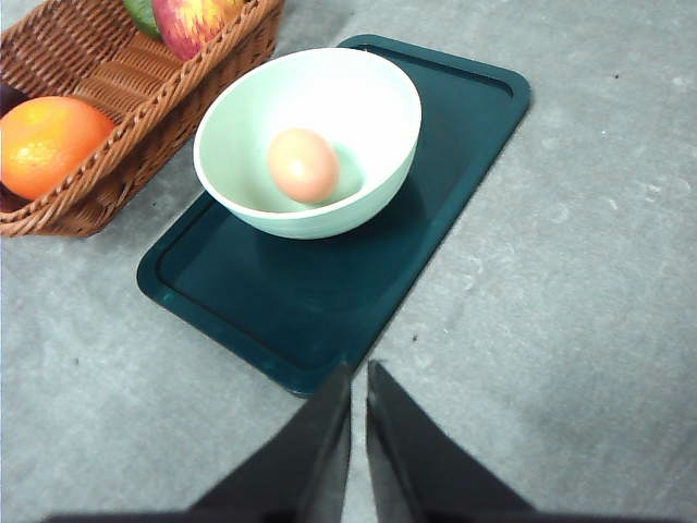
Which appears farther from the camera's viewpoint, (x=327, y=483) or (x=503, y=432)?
(x=503, y=432)

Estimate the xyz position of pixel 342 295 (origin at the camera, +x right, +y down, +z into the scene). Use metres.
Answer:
(-0.009, 0.021, 0.288)

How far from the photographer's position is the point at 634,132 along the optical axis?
0.318 meters

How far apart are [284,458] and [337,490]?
0.018 metres

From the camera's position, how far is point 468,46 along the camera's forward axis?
38.6 cm

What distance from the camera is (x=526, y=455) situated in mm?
234

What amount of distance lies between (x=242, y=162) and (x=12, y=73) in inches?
9.26

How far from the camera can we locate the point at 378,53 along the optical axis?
394 millimetres

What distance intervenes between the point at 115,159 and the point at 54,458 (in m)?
0.173

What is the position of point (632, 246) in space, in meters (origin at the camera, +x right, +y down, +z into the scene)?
(0.154, -0.008, 0.279)

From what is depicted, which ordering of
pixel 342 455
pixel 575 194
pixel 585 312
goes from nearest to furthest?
pixel 342 455
pixel 585 312
pixel 575 194

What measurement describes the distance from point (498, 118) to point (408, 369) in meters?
0.186

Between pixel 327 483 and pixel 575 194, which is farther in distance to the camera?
pixel 575 194

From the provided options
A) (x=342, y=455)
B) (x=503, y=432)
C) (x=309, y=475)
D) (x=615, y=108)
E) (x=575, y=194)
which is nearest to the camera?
(x=309, y=475)

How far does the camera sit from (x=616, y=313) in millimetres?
261

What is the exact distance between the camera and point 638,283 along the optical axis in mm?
267

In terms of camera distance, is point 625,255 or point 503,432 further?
point 625,255

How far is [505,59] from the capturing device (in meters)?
0.372

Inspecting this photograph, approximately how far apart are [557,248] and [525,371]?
0.077 meters

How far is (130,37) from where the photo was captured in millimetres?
448

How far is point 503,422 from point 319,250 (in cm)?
14.4

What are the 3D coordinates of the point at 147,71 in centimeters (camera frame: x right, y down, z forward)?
(-18.1, -16.2, 42.6)

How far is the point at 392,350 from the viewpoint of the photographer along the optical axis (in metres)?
0.271
